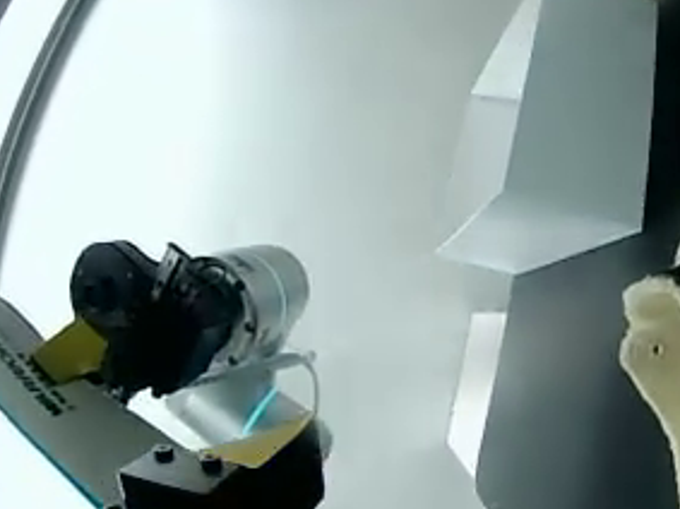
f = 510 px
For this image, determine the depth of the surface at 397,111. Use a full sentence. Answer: From the lens, the surface at 397,111 is about 167.2 centimeters away.
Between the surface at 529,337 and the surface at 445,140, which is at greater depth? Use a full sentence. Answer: Depth comparison of the surface at 529,337 and the surface at 445,140: the farther is the surface at 445,140.
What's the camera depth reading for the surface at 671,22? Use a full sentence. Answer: The estimated depth of the surface at 671,22 from the camera is 40.9 centimeters.
